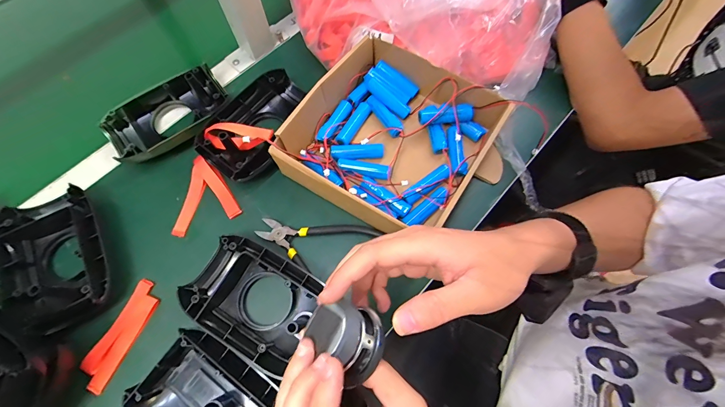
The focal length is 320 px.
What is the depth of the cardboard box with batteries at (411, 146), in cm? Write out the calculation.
Opposite edges: (312, 87), (471, 181)
Physical size ≈ 22.6 cm
Apparent size = √((471 - 312)² + (181 - 87)²) = 185 px
Depth = focal length · physical size / apparent size = 320 · 22.6 / 185 = 39.1 cm
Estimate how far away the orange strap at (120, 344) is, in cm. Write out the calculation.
Opposite edges: (154, 283), (86, 389)
Physical size ≈ 13.5 cm
Apparent size = √((154 - 86)² + (389 - 283)²) = 126 px
Depth = focal length · physical size / apparent size = 320 · 13.5 / 126 = 34.3 cm
